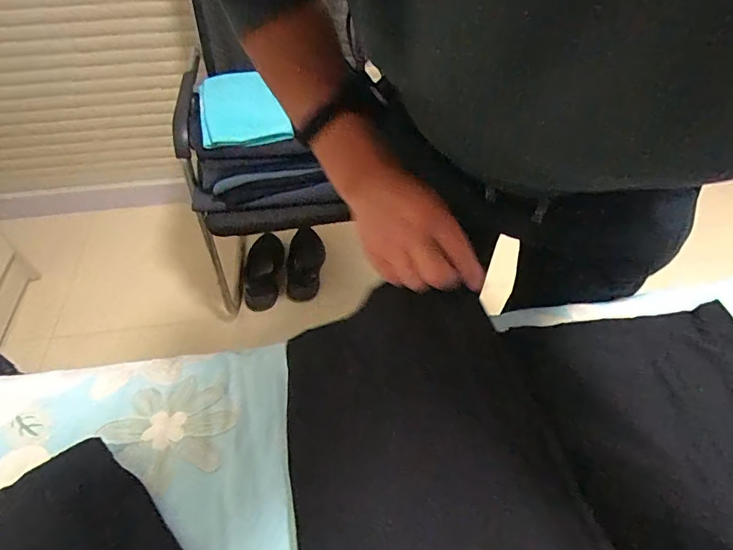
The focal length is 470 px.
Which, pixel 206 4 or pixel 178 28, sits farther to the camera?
pixel 178 28

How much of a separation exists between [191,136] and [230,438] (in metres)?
0.715

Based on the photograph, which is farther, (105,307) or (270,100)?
(105,307)

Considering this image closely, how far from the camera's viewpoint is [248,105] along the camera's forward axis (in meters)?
1.012

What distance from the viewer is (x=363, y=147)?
475 mm

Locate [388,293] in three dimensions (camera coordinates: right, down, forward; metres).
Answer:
(0.025, 0.022, 0.543)

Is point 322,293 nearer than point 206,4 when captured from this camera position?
No

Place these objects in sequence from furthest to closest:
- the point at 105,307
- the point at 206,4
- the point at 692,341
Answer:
the point at 105,307 → the point at 206,4 → the point at 692,341

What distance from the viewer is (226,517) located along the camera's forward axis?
498 millimetres

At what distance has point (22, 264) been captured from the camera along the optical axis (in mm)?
1414

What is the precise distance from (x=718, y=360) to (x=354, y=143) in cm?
52.1

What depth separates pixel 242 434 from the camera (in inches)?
21.92

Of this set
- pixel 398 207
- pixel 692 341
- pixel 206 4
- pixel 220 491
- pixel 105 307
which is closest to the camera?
pixel 398 207

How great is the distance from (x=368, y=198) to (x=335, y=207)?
0.600 m

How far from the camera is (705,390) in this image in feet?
1.837

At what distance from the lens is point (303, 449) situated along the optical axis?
20.00 inches

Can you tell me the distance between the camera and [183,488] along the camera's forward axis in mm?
514

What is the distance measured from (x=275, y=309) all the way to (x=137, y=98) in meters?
1.348

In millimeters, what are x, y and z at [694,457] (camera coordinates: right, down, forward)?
(353, 196, 508)

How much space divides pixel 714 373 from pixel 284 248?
1.147 meters

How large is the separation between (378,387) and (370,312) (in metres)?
0.089

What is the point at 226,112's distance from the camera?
1007 millimetres

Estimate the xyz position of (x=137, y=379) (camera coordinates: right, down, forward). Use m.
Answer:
(-0.306, 0.139, 0.631)
